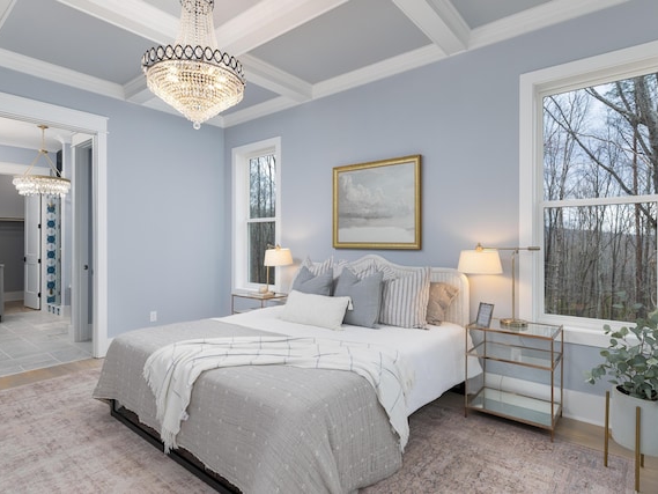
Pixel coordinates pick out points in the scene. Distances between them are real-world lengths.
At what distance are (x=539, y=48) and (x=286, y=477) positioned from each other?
3211 millimetres

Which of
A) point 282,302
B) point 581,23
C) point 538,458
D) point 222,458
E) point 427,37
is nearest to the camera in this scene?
point 222,458

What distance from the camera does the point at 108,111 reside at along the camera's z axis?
4203mm

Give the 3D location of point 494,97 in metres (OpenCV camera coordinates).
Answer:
(1.30, -1.17, 3.09)

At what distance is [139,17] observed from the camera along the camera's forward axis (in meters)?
2.83

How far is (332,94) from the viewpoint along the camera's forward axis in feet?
13.6

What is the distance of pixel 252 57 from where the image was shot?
11.6 ft

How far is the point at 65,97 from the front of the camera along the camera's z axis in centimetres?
389

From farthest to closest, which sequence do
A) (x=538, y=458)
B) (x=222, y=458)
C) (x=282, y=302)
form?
(x=282, y=302), (x=538, y=458), (x=222, y=458)

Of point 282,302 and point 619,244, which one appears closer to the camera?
point 619,244

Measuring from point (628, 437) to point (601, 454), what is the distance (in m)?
0.39

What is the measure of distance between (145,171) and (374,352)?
3.58 metres

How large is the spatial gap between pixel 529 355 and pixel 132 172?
4.31 meters

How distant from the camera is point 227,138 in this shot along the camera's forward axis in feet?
17.4

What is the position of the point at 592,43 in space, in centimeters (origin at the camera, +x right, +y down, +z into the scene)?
(179, -138, 267)

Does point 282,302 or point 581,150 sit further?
point 282,302

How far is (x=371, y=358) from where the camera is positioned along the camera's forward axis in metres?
2.18

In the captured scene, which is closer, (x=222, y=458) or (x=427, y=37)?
(x=222, y=458)

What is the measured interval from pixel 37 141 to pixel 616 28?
753 centimetres

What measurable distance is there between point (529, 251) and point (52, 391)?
3.97 metres

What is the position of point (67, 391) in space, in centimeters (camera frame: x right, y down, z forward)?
(-217, 120, 326)

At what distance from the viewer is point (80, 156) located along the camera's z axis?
190 inches

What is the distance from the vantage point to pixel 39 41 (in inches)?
128
